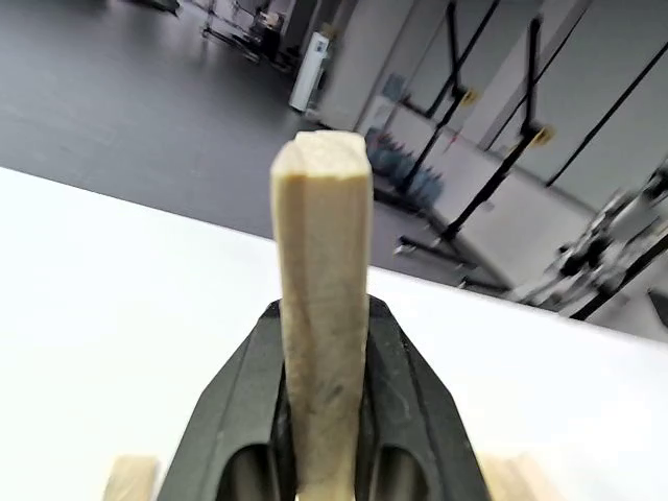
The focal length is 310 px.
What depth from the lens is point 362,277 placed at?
5.4 cm

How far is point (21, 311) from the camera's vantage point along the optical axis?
254 mm

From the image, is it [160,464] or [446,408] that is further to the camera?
[160,464]

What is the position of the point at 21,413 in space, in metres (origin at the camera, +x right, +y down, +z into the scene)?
(-0.206, 0.092, 0.204)

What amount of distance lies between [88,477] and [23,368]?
96 millimetres

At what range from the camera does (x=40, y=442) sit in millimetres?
197

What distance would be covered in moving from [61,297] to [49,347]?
0.175 ft

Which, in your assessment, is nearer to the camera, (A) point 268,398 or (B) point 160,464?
(A) point 268,398

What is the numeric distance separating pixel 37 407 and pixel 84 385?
0.095 ft

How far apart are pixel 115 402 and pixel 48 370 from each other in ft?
0.178

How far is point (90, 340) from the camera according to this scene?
261mm

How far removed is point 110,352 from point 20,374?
0.056 meters

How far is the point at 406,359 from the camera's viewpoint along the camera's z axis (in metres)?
0.065

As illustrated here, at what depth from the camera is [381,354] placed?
0.066 m

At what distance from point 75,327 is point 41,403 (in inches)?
2.71

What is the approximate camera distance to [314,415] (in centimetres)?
6.0

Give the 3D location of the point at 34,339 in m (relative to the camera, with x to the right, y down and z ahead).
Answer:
(-0.231, 0.051, 0.243)

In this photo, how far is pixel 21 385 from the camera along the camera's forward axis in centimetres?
21.6

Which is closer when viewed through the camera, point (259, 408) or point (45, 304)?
point (259, 408)

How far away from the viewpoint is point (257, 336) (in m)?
0.070

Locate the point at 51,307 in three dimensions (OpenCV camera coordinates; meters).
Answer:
(-0.240, 0.029, 0.268)
